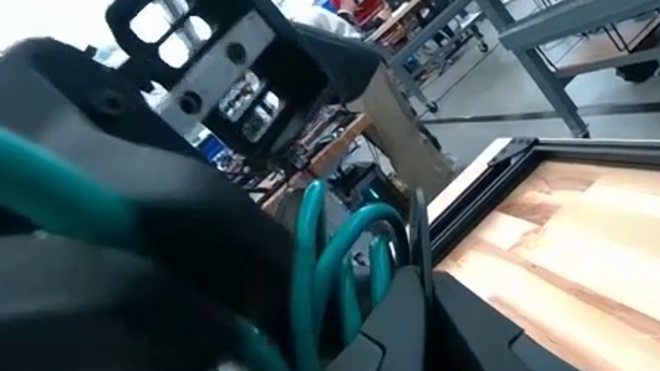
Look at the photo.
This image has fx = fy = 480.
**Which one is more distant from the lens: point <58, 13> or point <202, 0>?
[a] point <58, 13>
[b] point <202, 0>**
a

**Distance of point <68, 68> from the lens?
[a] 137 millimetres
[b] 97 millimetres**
b

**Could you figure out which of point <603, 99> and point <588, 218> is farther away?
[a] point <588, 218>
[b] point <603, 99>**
b

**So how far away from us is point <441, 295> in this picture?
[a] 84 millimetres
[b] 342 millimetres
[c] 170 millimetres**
a

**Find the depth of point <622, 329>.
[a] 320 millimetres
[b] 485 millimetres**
a

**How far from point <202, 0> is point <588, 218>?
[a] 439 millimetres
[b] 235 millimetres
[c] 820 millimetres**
a

